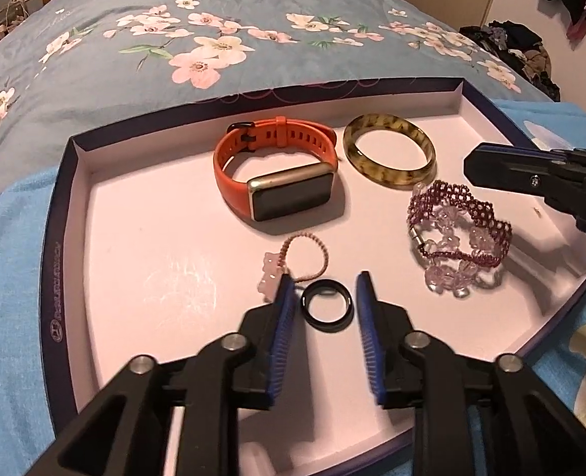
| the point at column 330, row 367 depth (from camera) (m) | 0.120 |
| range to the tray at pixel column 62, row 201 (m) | 0.127 |
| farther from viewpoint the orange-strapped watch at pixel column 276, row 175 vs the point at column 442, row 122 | point at column 442, row 122 |
